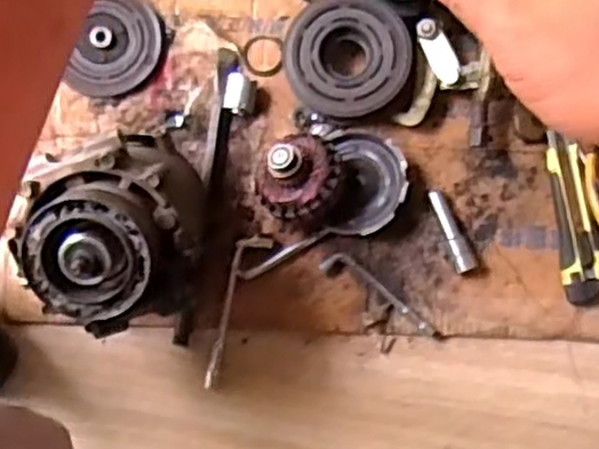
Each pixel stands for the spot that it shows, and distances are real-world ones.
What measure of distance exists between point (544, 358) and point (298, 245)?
0.827 ft

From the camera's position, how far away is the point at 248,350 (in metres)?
0.709

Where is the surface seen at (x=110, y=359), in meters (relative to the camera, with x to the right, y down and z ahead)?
(-0.171, 0.122, 0.717)

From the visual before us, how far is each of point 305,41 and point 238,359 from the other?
11.50 inches

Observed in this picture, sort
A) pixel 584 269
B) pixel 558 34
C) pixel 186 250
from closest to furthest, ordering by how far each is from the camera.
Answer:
pixel 558 34 → pixel 186 250 → pixel 584 269

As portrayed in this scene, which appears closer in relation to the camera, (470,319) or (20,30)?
(20,30)

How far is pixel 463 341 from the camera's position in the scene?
710 mm

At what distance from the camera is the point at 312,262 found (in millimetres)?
710

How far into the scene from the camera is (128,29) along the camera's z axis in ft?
2.442

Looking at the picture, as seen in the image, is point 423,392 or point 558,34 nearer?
point 558,34

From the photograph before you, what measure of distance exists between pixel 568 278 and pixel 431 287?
123 mm

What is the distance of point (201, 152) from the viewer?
0.741 meters

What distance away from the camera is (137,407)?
0.714m

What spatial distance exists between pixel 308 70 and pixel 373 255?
6.94 inches

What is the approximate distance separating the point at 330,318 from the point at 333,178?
0.425ft

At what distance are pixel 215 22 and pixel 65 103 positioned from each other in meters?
0.159

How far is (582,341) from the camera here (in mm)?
697

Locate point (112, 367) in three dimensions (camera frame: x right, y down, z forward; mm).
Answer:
(-169, 130, 716)

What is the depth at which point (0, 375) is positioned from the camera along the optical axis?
70.5 cm

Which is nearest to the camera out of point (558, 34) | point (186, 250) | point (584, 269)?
point (558, 34)

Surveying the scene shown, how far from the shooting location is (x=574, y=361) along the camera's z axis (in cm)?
71.8

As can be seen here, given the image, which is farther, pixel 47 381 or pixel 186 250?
pixel 47 381

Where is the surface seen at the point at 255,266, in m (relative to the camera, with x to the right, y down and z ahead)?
(-0.039, 0.038, 0.706)
